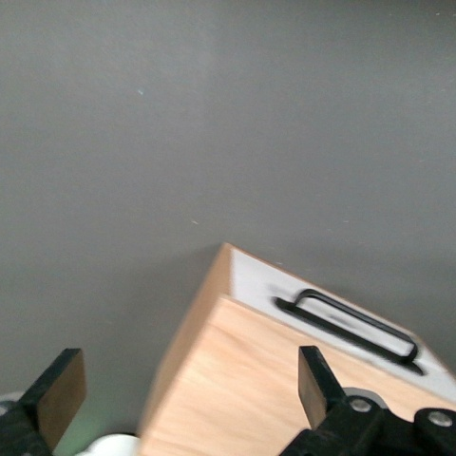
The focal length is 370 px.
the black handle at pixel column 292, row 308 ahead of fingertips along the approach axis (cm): 25.5
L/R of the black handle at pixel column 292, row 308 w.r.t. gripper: right
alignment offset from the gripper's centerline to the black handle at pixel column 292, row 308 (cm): right 9.7; down 4.8
